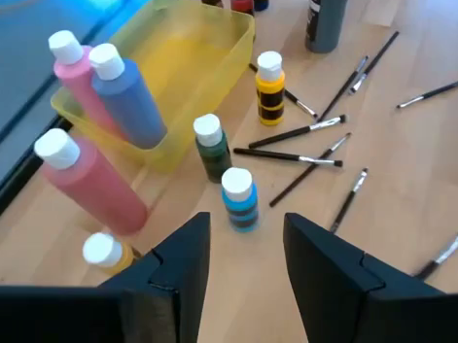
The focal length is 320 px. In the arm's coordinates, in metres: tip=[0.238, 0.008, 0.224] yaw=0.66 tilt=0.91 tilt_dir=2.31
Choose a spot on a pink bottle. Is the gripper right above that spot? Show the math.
Pink bottle: pixel (76, 168)
Spot straight below the gripper: (255, 318)
Offset right in the picture ≈ -0.139 m
Offset up in the picture ≈ 0.099 m
Picture right, in the arm's axes = (cos(yaw), sin(yaw)) = (cos(0.66), sin(0.66)) = (0.790, 0.613)
Picture up, in the arm's axes = (-sin(yaw), cos(yaw)) = (-0.613, 0.790)
Move = offset right × picture right + offset up × picture up = -0.139 × (0.790, 0.613) + 0.099 × (-0.613, 0.790) = (-0.170, -0.007) m
Target = tip + move = (0.238, 0.008) + (-0.170, -0.007) = (0.068, 0.001) m
Distance to move = √((-0.170)² + (-0.007)²) = 0.170 m
Lined up (within 0.02 m)? 0.170 ≥ 0.02, so no
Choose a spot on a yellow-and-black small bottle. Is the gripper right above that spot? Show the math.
Yellow-and-black small bottle: pixel (270, 76)
Spot straight below the gripper: (255, 318)
Offset right in the picture ≈ 0.035 m
Offset up in the picture ≈ 0.233 m
Picture right, in the arm's axes = (cos(yaw), sin(yaw)) = (cos(0.66), sin(0.66)) = (0.790, 0.613)
Picture up, in the arm's axes = (-sin(yaw), cos(yaw)) = (-0.613, 0.790)
Move = offset right × picture right + offset up × picture up = 0.035 × (0.790, 0.613) + 0.233 × (-0.613, 0.790) = (-0.115, 0.206) m
Target = tip + move = (0.238, 0.008) + (-0.115, 0.206) = (0.123, 0.214) m
Distance to move = √((-0.115)² + 0.206²) = 0.236 m
Lined up (within 0.02 m)? 0.236 ≥ 0.02, so no
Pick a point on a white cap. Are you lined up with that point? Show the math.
White cap: pixel (56, 149)
Spot straight below the gripper: (255, 318)
Offset right in the picture ≈ -0.144 m
Offset up in the picture ≈ 0.103 m
Picture right, in the arm's axes = (cos(yaw), sin(yaw)) = (cos(0.66), sin(0.66)) = (0.790, 0.613)
Picture up, in the arm's axes = (-sin(yaw), cos(yaw)) = (-0.613, 0.790)
Move = offset right × picture right + offset up × picture up = -0.144 × (0.790, 0.613) + 0.103 × (-0.613, 0.790) = (-0.177, -0.007) m
Target = tip + move = (0.238, 0.008) + (-0.177, -0.007) = (0.061, 0.001) m
Distance to move = √((-0.177)² + (-0.007)²) = 0.177 m
Lined up (within 0.02 m)? 0.177 ≥ 0.02, so no
